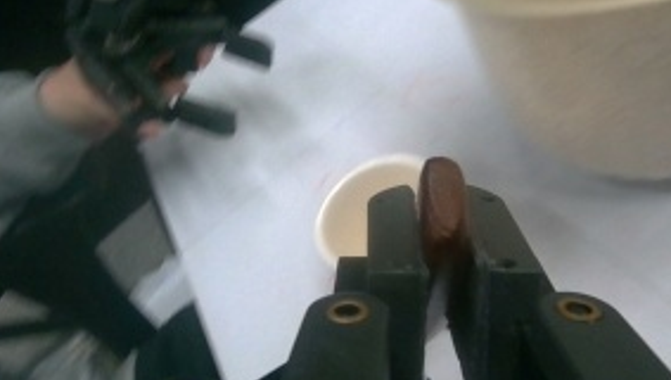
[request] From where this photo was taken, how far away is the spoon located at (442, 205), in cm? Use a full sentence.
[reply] The spoon located at (442, 205) lies at roughly 8.9 centimeters from the camera.
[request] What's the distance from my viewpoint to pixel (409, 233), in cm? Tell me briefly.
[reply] Pixel (409, 233) appears at a camera distance of 8.9 centimeters.
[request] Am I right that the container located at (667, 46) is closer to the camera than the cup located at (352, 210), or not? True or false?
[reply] True.
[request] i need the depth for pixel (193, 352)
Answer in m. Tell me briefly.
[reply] Looking through the camera, pixel (193, 352) is about 0.424 meters away.
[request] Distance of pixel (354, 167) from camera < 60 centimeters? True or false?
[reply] True.
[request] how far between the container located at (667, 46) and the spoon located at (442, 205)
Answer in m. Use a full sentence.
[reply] The segment joining the container located at (667, 46) and the spoon located at (442, 205) has a length of 0.131 meters.
